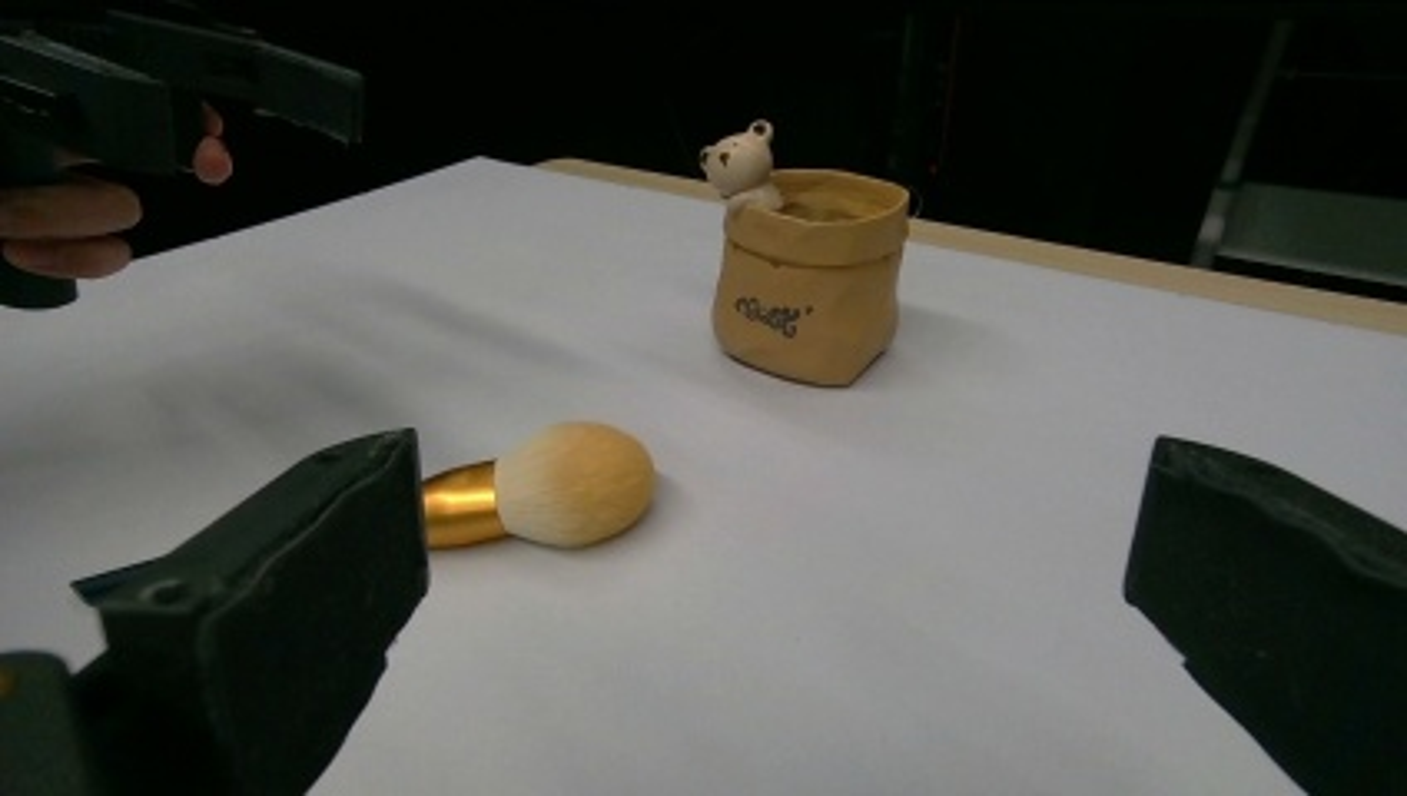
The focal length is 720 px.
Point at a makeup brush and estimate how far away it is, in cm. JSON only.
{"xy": [565, 489], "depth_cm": 23.3}
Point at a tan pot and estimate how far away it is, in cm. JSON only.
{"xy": [814, 253], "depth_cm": 28.7}
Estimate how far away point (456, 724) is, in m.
0.193
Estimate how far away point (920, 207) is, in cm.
181.3
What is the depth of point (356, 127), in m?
0.269
